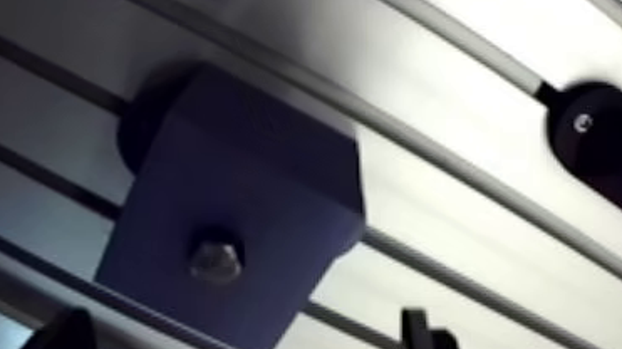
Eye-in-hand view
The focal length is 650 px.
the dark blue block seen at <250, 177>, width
Somewhere near 7.3 cm.
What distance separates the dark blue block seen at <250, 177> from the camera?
Somewhere near 20.8 cm.
